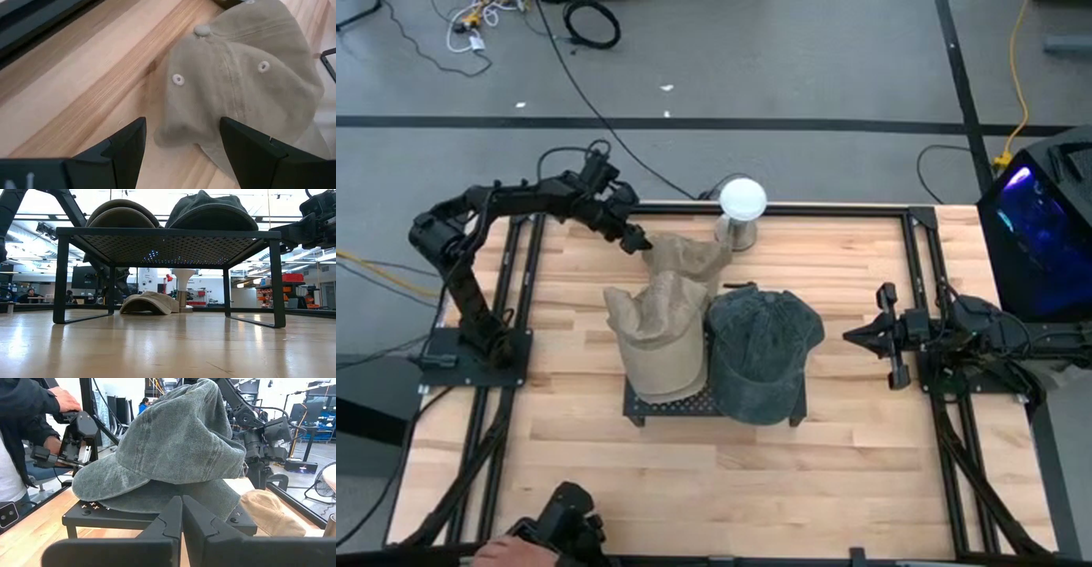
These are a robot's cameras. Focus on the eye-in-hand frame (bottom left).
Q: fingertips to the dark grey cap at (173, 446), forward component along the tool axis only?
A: about 6.2 cm
